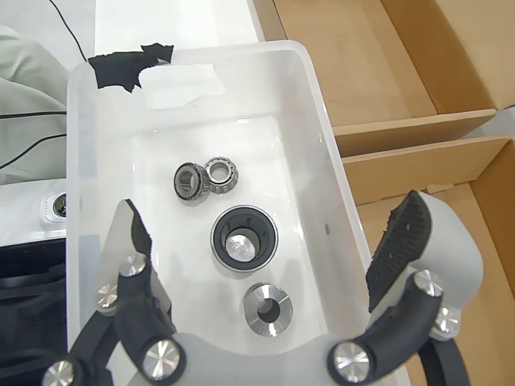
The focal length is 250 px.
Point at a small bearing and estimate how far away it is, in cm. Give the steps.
Location: (223, 175)
Opposite edges: (217, 157), (227, 191)
Size in pixels = √((227 − 217)² + (191 − 157)²) = 35 px
Physical size ≈ 3.8 cm
Depth = focal length × physical size / size in pixels = 250 × 3.8 / 35 = 27.1 cm
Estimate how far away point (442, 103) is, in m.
0.31
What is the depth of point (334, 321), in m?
0.23
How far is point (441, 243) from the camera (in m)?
0.08
